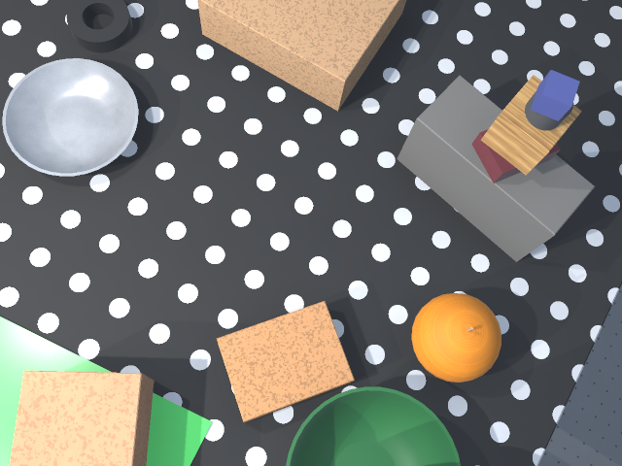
How far off is the block @ (468, 185) from whoever took this picture?
Answer: 612 millimeters
Calculate the distance from the cube @ (522, 134) to the block @ (468, 185).
Answer: 103 millimeters
checking depth order, the spot at (91, 45) or the cube @ (522, 134) nearer the camera?
Answer: The cube @ (522, 134)
